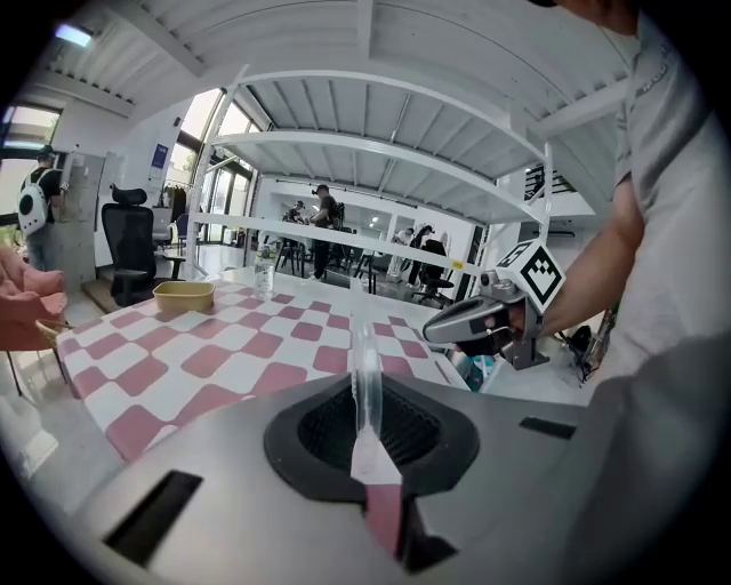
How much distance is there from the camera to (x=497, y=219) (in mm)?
1020

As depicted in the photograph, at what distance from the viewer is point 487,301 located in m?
0.192

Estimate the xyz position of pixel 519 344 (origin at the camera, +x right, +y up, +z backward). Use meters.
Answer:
(0.193, -0.069, -0.169)

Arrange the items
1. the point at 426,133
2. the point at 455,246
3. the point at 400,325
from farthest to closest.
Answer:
the point at 455,246, the point at 426,133, the point at 400,325

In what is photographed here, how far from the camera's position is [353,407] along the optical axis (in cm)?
8.7

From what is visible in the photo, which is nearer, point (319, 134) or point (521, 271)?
point (521, 271)

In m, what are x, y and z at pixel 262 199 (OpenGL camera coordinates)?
(-3.425, 3.016, -4.864)

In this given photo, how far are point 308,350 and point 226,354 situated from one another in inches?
6.27

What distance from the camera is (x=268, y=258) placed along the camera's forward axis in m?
0.502

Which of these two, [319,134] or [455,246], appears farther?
[455,246]

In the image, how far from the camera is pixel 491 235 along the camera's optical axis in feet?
4.040

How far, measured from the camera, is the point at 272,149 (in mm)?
719

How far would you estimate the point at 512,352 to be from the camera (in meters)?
0.177

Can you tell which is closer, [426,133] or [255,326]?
[255,326]

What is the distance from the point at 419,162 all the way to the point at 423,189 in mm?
369

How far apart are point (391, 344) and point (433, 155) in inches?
57.33

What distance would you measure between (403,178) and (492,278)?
93.5 centimetres

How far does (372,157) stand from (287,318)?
0.827 metres

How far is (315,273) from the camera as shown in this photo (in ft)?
8.641

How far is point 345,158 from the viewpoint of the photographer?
2.586 ft

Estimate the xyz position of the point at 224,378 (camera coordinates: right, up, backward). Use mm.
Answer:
(-216, -137, -204)

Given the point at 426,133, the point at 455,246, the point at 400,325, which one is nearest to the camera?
the point at 400,325

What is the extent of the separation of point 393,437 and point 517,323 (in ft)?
0.643
